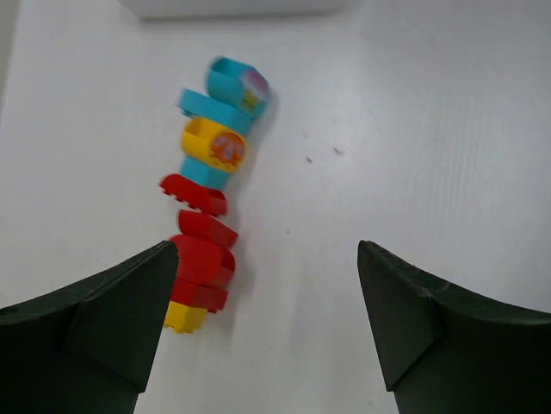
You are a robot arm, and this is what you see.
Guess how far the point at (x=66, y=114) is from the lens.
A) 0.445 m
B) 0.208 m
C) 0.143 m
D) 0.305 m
A)

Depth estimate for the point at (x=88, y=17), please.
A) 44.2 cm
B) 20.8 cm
A)

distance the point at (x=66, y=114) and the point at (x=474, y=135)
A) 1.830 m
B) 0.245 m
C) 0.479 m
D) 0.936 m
C)

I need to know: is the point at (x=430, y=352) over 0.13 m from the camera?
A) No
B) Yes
A)

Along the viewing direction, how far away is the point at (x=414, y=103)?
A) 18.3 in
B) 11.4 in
B)

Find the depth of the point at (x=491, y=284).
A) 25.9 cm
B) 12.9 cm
A)

